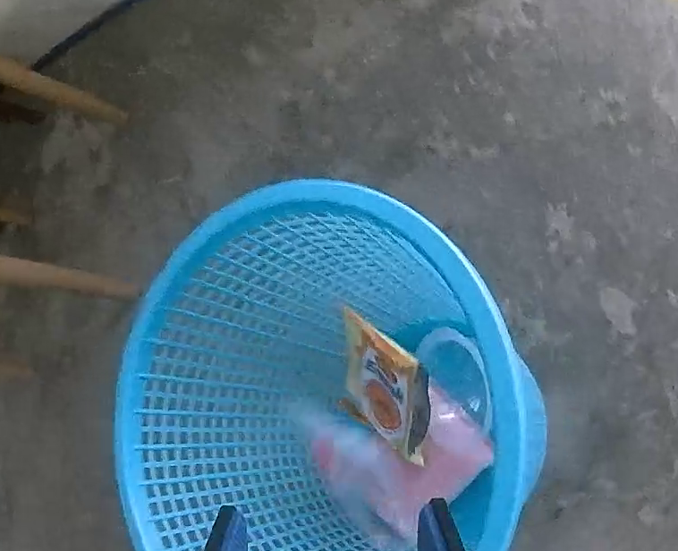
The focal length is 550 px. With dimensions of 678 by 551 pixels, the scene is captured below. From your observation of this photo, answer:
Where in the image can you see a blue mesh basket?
(226, 368)

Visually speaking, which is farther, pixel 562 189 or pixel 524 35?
pixel 524 35

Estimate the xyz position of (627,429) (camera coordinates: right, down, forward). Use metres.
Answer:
(0.205, 0.100, 0.340)

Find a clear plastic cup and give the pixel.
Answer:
[459, 368]

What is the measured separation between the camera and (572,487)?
0.352 meters

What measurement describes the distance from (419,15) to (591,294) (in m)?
0.343

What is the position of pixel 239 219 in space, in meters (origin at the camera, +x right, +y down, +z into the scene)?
(-0.052, -0.030, 0.287)

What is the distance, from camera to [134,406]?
317 millimetres

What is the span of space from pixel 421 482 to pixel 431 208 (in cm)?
23.2

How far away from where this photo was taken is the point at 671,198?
35.9cm

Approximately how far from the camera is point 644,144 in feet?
1.241

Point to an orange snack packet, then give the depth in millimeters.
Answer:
(384, 383), 364 millimeters

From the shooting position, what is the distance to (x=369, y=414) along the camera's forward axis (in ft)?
1.283

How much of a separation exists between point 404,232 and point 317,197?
1.94 inches

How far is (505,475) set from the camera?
17.8 cm

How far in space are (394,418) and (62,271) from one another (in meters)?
0.456

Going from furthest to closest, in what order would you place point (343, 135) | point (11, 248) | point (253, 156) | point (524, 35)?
point (11, 248) → point (253, 156) → point (343, 135) → point (524, 35)

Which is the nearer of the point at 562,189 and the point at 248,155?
the point at 562,189

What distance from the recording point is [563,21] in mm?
440

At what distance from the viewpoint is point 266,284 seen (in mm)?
347

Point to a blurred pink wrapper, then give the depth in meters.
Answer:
[396, 480], 0.380 meters
